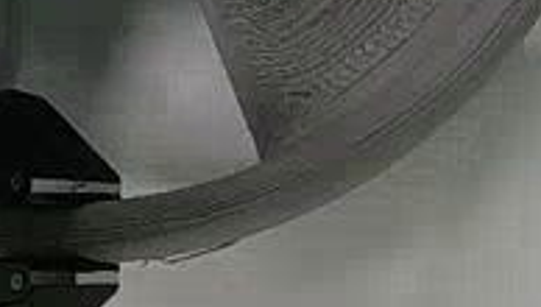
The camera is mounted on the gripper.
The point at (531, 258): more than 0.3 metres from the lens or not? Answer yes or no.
No.
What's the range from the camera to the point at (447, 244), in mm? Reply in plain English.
From the lens, the point at (447, 244) is about 218 millimetres away.
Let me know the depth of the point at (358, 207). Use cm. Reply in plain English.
The point at (358, 207) appears at a camera distance of 22.3 centimetres.
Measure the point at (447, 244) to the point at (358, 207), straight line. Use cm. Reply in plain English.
Between the point at (447, 244) and the point at (358, 207), the distance is 3.6 centimetres.
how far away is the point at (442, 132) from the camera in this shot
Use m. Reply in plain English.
The camera is separated from the point at (442, 132) by 0.228 metres.
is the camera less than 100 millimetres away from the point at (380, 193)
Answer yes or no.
No.
